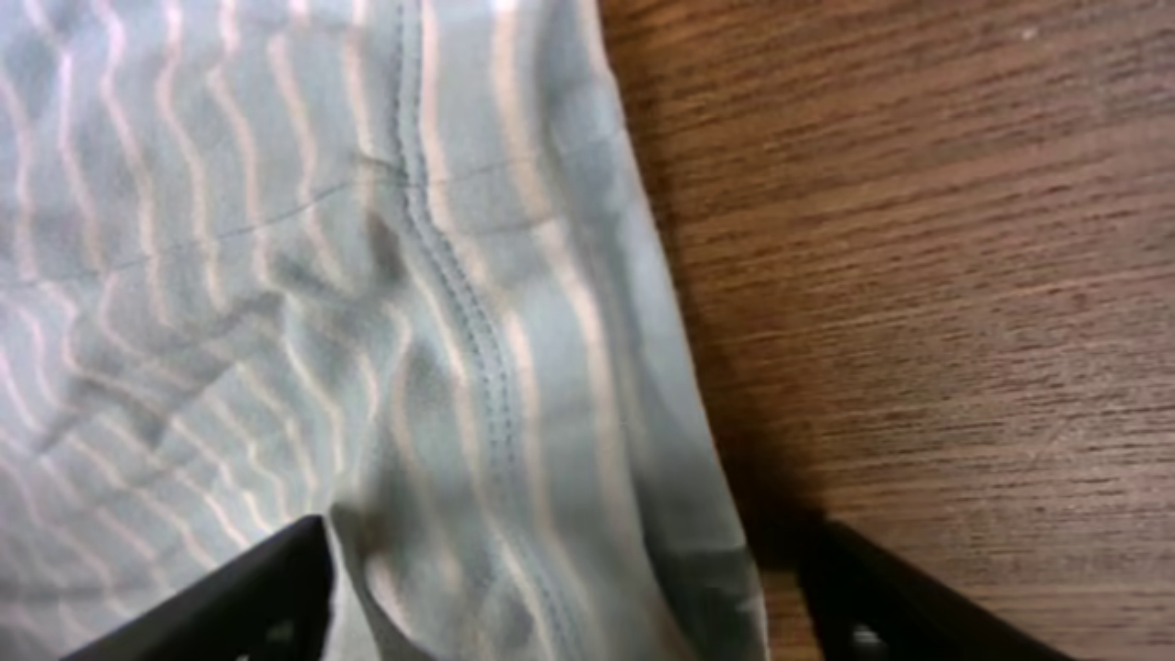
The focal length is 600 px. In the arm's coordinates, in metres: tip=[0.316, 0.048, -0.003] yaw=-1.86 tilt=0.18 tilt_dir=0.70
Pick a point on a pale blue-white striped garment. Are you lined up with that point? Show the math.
Pale blue-white striped garment: at (340, 324)
Where the gripper would land: (580, 547)
Offset right in the picture ≈ -0.037 m
Offset up in the picture ≈ 0.035 m
Picture right, in the arm's axes = (cos(yaw), sin(yaw)) = (cos(-1.86), sin(-1.86)) = (-0.285, -0.958)
Picture up, in the arm's axes = (-sin(yaw), cos(yaw)) = (0.958, -0.285)
Move = offset right · picture right + offset up · picture up = -0.037 · (-0.285, -0.958) + 0.035 · (0.958, -0.285) = (0.044, 0.025) m
Goal = tip + move = (0.316, 0.048) + (0.044, 0.025) = (0.360, 0.073) m
Distance to move = √(0.044² + 0.025²) = 0.051 m
Lined up (within 0.02 m)? 0.051 ≥ 0.02, so no
